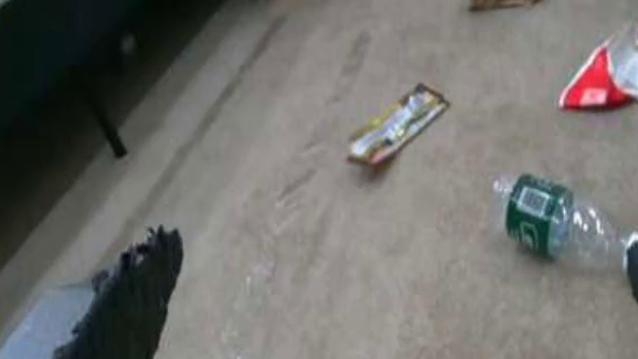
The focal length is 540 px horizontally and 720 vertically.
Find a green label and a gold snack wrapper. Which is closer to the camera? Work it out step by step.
Green label: pixel (534, 202), depth ≈ 58.4 cm
Gold snack wrapper: pixel (383, 136), depth ≈ 86.6 cm
Compare the depths: 58.4 < 86.6
Closer: green label
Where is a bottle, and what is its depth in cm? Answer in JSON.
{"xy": [561, 226], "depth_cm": 57.2}
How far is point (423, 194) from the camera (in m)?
0.767
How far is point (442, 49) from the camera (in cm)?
104.0
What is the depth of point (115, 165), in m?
1.208
